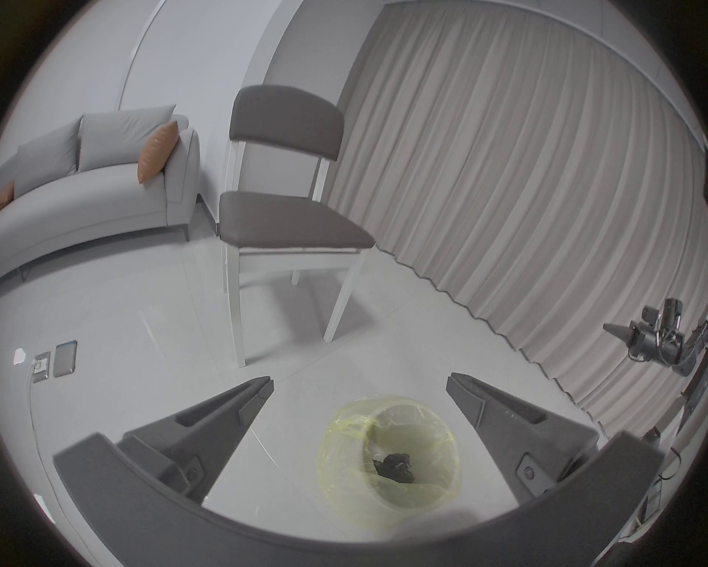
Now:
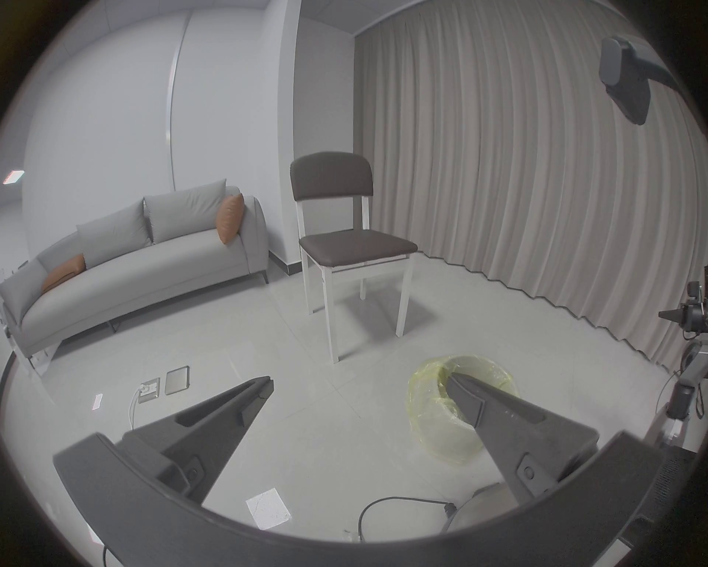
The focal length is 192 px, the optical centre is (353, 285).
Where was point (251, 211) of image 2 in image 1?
[184, 146]
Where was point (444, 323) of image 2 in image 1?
[381, 332]
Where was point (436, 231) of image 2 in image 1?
[395, 224]
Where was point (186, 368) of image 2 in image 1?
[74, 343]
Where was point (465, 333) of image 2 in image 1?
[402, 347]
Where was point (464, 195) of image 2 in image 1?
[437, 195]
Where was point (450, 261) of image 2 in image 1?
[400, 260]
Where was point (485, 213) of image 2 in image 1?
[452, 221]
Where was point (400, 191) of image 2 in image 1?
[369, 171]
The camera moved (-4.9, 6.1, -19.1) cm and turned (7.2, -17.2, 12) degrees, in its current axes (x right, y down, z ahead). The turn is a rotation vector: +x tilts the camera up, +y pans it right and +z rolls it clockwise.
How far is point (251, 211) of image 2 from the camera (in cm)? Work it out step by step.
Match in image 1: (184, 146)
Lens distortion: too large to triangulate
Estimated depth ≈ 107.5 cm
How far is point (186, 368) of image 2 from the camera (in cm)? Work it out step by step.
Match in image 1: (74, 343)
Lens distortion: too large to triangulate
Estimated depth ≈ 63.9 cm
